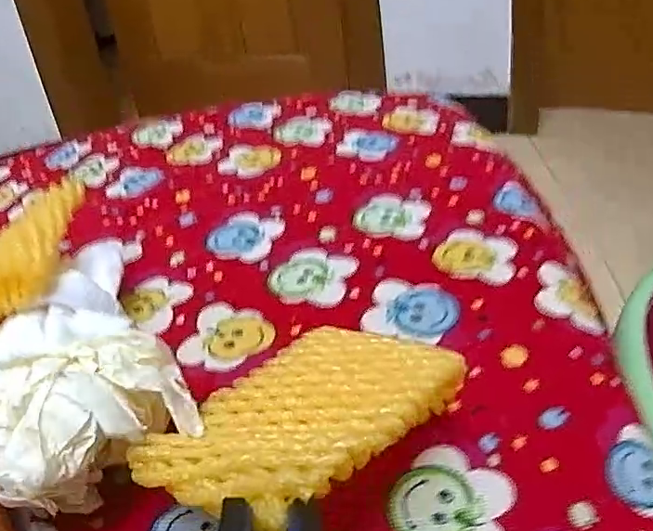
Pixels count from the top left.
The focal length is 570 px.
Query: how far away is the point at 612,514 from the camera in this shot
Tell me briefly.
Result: About 0.147 m.
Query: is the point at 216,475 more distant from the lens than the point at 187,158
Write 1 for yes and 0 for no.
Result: 0
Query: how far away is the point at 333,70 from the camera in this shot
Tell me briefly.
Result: 1.699 m or so.
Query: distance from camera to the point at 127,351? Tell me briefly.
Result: 0.156 m.
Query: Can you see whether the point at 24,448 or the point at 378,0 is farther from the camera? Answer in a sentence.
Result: It would be the point at 378,0.
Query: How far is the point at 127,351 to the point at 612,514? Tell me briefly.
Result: Around 0.155 m.
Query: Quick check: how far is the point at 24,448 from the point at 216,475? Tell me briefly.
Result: 0.053 m or so.
